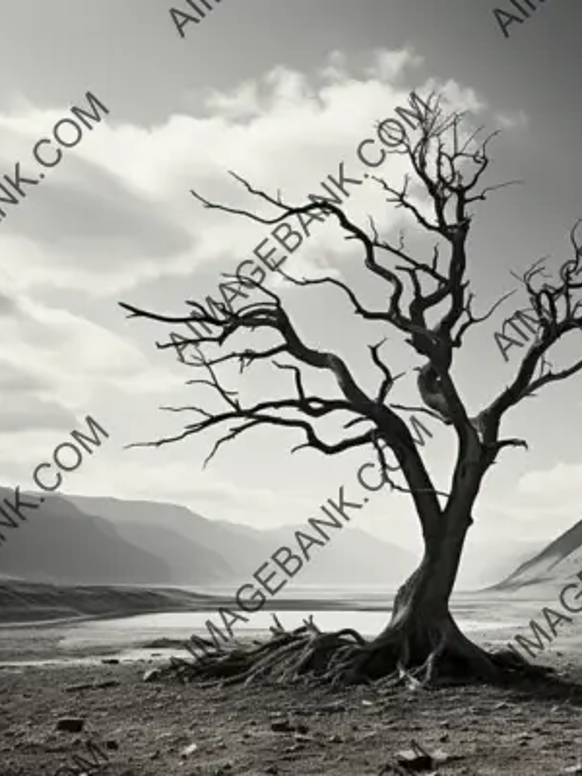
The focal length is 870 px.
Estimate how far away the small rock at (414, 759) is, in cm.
853.5
